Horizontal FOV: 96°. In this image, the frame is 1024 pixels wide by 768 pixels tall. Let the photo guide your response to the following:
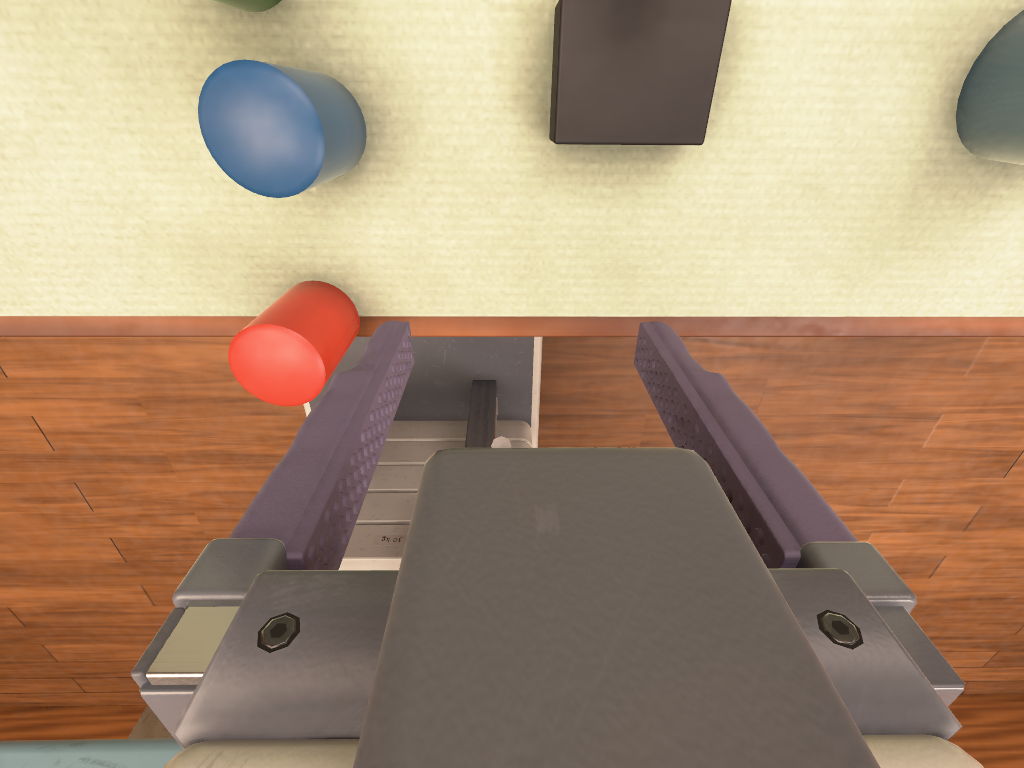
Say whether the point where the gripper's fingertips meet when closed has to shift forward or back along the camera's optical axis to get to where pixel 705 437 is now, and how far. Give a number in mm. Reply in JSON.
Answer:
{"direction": "back", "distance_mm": 58}

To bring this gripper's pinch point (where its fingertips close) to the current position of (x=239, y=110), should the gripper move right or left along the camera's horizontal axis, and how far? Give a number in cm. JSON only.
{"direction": "left", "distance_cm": 13.5}

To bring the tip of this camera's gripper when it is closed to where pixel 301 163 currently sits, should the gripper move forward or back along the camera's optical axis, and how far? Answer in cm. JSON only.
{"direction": "forward", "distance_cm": 6.5}

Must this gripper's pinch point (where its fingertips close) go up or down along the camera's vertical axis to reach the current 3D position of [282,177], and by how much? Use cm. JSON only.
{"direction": "up", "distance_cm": 9.0}

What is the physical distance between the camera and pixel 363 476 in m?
0.110

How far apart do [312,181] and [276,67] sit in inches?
1.96

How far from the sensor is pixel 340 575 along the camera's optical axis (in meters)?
0.062

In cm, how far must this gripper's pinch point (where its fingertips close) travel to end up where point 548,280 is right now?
19.8

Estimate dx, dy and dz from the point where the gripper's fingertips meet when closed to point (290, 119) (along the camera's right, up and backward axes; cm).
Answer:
(-11.1, 11.3, -5.5)

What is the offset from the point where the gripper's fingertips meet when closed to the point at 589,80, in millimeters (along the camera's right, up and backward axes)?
(39, 155, -91)

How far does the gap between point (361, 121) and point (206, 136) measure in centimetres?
9.5

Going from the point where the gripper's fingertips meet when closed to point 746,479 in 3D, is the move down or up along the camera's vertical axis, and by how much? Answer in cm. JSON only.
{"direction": "down", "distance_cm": 3.4}

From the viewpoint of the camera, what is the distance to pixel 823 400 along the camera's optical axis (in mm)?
1362

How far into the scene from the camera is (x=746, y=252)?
1.131ft

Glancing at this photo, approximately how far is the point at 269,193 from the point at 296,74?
59 mm

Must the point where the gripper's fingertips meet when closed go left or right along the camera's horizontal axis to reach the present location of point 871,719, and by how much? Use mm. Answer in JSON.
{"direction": "right", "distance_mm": 32}

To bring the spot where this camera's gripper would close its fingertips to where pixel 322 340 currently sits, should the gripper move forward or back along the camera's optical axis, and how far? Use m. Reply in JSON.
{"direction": "forward", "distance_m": 0.133}

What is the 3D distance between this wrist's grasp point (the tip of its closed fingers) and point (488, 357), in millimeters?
858

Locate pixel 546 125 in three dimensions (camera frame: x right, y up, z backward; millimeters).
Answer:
(22, 168, -300)

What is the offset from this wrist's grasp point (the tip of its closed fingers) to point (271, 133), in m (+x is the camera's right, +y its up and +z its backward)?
(-0.122, 0.107, -0.058)
